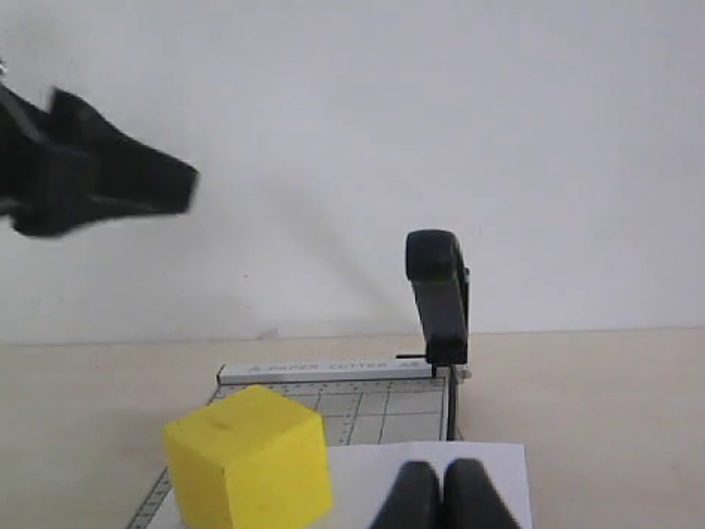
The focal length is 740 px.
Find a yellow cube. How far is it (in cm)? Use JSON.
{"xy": [247, 458], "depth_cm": 36.7}
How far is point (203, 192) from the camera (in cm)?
66.5
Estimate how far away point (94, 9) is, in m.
0.60
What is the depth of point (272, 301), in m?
0.71
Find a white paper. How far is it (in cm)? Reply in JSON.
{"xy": [363, 469], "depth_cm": 44.8}
